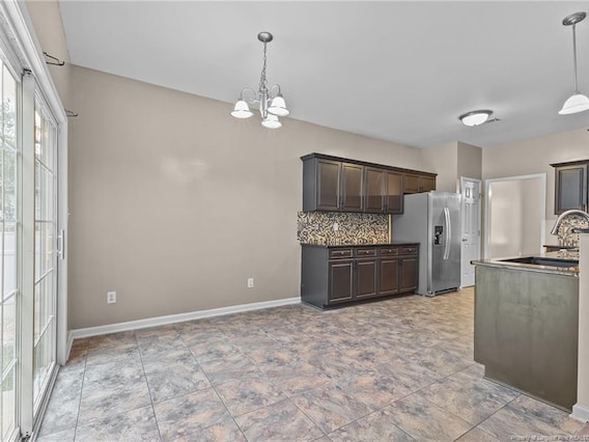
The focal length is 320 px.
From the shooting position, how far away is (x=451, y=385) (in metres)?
2.36

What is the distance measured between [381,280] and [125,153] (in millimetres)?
3840

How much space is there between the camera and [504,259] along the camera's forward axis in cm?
271

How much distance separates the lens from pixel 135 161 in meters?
3.53

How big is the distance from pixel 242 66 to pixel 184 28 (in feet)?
2.35

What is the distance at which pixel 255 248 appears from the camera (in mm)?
4380

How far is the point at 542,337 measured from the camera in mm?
2187

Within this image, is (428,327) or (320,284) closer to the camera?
(428,327)

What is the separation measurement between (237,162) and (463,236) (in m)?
4.43

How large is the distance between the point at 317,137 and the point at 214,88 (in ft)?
6.14

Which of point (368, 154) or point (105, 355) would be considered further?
point (368, 154)

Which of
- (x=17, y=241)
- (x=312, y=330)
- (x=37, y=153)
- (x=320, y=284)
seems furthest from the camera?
(x=320, y=284)

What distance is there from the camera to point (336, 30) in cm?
267

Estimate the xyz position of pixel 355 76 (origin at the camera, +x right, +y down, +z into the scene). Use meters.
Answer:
(0.66, -1.58, 3.48)

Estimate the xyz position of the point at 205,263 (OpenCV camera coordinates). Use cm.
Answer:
(-112, 53, 398)

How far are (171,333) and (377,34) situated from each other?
3514 mm

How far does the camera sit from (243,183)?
168 inches

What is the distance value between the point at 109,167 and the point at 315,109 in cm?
269

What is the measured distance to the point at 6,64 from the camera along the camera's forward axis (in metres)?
1.51

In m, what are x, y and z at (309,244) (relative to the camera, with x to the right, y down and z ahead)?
(0.22, 0.34, 4.69)

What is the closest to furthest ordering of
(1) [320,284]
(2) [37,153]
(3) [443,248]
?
1. (2) [37,153]
2. (1) [320,284]
3. (3) [443,248]

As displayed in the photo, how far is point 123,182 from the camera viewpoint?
346cm
